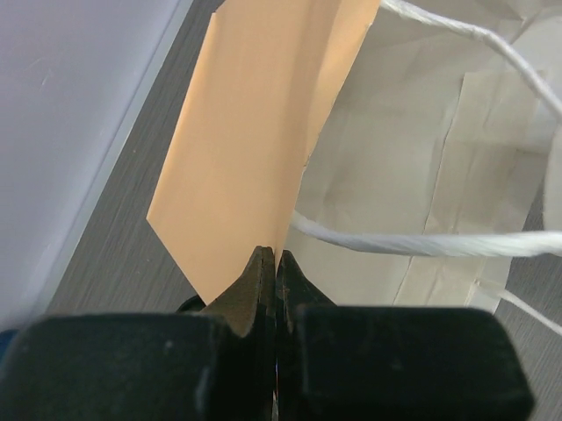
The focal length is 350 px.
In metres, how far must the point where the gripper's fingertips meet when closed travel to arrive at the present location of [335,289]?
0.22

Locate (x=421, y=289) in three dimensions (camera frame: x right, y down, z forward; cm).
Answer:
(13.5, 7.5, 33.2)

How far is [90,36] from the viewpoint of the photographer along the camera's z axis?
402mm

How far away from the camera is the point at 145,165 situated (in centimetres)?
45.0

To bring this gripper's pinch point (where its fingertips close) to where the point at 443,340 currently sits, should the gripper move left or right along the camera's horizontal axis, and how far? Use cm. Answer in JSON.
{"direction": "right", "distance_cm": 1.9}

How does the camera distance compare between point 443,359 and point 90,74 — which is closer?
point 443,359

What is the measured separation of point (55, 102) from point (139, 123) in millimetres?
96

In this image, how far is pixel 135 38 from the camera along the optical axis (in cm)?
45.1

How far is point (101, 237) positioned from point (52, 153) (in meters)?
0.12

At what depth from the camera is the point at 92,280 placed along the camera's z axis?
1.502 ft

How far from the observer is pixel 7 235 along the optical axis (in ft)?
1.38

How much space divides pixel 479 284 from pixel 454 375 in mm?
342

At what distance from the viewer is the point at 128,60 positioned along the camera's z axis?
17.95 inches

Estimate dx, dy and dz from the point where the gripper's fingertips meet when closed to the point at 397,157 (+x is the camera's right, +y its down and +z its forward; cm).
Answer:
(12.1, -7.4, 20.2)

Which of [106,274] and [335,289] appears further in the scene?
[106,274]

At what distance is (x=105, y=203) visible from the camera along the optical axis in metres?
0.46

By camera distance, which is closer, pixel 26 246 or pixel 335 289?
pixel 335 289

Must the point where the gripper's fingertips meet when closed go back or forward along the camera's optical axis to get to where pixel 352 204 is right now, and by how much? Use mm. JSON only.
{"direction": "forward", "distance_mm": 201}

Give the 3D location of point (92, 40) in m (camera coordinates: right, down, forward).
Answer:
(-0.225, -0.204, 0.406)

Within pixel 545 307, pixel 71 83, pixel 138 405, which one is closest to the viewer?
pixel 138 405

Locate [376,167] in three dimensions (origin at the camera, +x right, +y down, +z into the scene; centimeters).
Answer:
(9.6, -4.5, 34.9)

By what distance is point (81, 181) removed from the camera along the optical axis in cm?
47.4

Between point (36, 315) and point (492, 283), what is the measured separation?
1.890 feet

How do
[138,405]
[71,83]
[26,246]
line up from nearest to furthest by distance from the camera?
[138,405]
[71,83]
[26,246]

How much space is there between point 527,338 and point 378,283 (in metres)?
0.14

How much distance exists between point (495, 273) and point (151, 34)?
0.50 m

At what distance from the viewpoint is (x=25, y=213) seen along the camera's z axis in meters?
0.43
